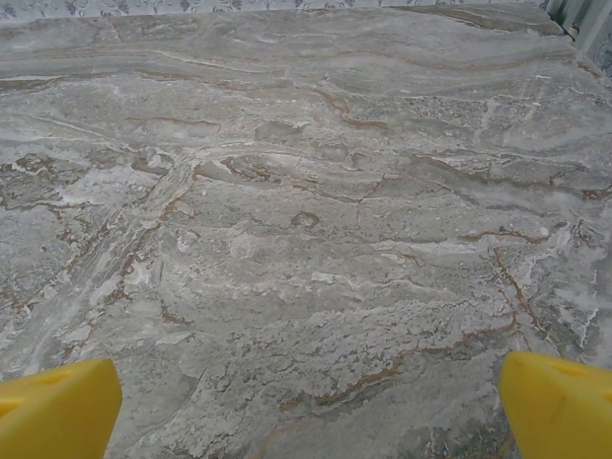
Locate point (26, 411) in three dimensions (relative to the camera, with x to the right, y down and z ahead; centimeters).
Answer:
(-5.0, 3.2, 6.8)

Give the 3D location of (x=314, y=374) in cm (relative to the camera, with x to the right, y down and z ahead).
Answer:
(0.3, 5.9, 15.6)

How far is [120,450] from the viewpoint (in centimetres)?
14.0

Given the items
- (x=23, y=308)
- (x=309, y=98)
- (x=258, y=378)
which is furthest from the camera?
(x=309, y=98)

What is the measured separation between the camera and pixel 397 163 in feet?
0.76

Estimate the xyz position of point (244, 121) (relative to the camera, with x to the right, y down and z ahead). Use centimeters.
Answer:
(-4.2, -7.3, 26.0)

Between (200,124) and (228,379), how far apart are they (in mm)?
172

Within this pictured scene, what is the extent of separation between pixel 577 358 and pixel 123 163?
256 millimetres

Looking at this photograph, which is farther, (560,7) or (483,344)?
(560,7)

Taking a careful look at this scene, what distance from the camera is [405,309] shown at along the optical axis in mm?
174

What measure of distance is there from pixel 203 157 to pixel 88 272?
9.4 cm

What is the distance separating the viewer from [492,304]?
0.572 feet

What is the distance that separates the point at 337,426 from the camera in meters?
0.14

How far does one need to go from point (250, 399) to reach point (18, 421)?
9.6cm

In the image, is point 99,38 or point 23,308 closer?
point 23,308

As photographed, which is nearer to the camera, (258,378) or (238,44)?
(258,378)

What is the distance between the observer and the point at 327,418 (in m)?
0.15

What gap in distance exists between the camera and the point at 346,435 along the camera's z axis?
0.466ft

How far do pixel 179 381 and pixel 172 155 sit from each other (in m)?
0.14

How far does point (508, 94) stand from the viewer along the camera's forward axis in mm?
277

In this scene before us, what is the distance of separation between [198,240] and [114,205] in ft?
0.19

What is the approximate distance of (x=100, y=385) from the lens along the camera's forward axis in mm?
87

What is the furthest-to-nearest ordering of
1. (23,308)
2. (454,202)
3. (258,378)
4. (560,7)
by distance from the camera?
(560,7) > (454,202) > (23,308) > (258,378)
